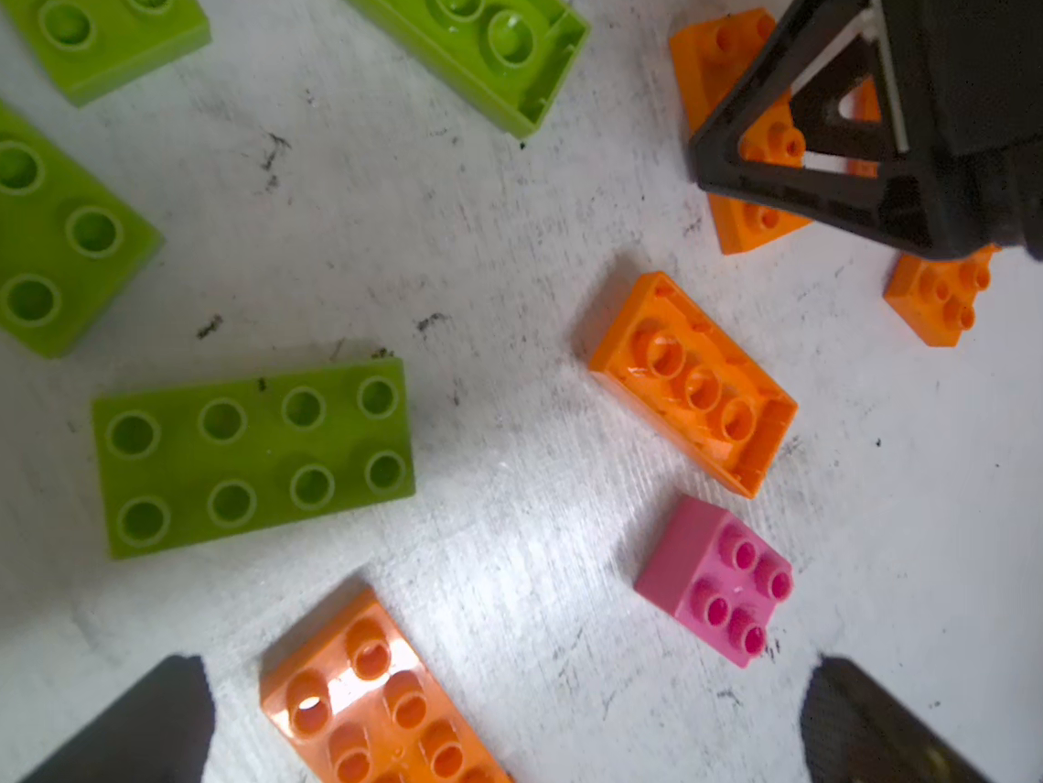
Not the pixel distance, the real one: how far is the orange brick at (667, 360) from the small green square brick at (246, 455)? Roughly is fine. 11 centimeters
